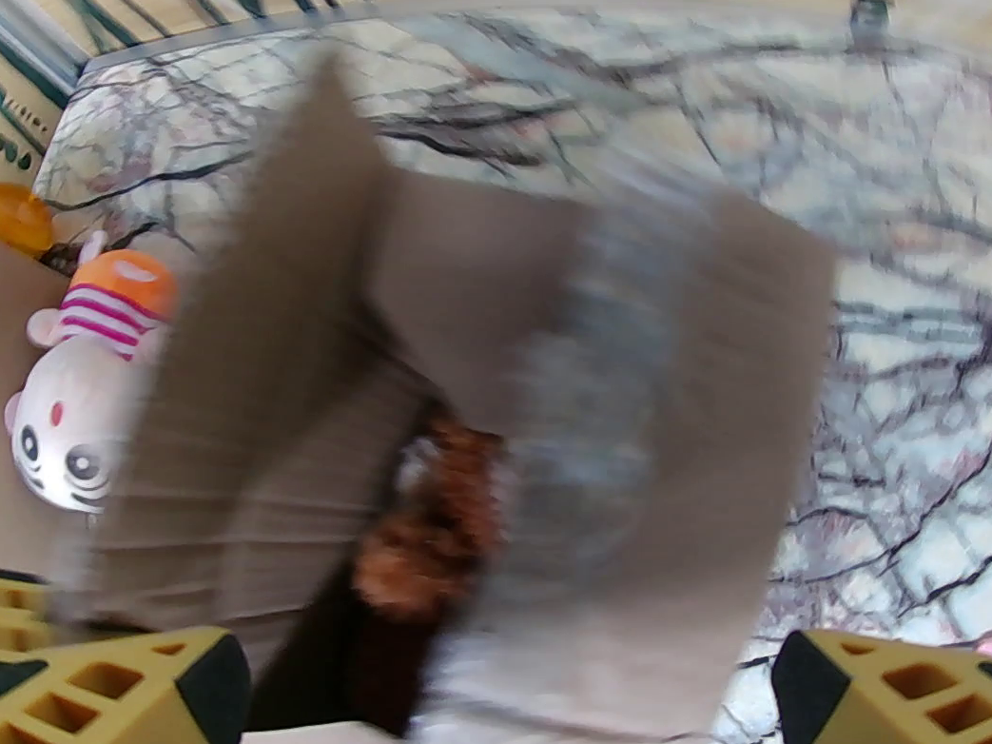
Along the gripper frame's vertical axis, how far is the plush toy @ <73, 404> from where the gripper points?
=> 9.5 cm down.
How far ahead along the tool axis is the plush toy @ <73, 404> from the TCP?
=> Approximately 17.2 cm.
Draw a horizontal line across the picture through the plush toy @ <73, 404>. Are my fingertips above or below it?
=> Below.
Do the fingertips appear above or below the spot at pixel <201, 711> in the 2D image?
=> Above.
